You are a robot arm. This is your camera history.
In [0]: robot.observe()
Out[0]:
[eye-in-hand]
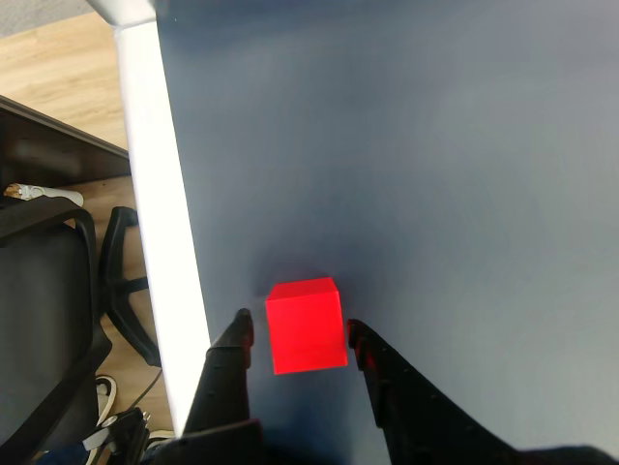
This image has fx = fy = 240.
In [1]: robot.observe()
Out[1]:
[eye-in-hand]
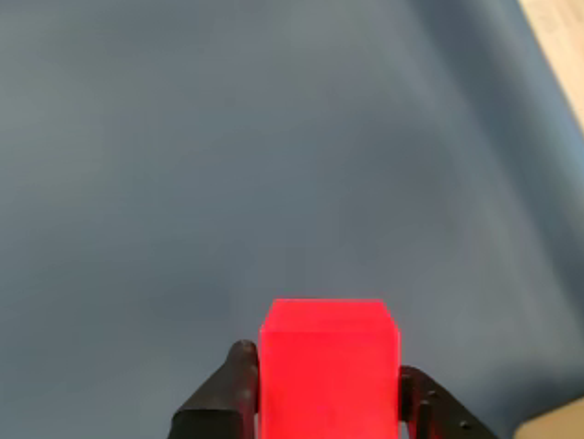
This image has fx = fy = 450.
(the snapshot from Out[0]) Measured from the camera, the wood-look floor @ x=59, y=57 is 86 cm away.
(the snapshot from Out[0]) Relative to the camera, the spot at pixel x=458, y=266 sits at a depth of 16 cm.
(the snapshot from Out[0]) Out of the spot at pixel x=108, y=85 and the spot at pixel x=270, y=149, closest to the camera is the spot at pixel x=270, y=149.
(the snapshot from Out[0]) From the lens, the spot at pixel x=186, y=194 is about 16 cm away.
